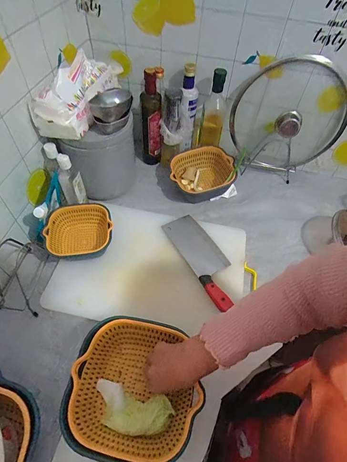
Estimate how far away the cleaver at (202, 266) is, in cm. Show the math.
Endpoints: (172, 220), (233, 306)
Physical size ≈ 26.1 cm
Size in the image = √((233 - 172)² + (306 - 220)²) = 105 px
Focal length ≈ 270 px
Distance from the camera = focal length × physical size / size in the image = 270 × 26.1 / 105 = 67.1 cm
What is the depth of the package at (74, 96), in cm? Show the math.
Endpoints: (103, 62), (41, 136)
Physical size ≈ 22.6 cm
Size in the image = √((103 - 41)² + (136 - 62)²) = 97 px
Distance from the camera = focal length × physical size / size in the image = 270 × 22.6 / 97 = 62.9 cm
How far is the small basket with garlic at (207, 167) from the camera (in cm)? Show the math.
Endpoints: (170, 174), (237, 174)
Physical size ≈ 20.4 cm
Size in the image = 237 - 170 = 67 px
Distance from the camera = focal length × physical size / size in the image = 270 × 20.4 / 67 = 82.2 cm
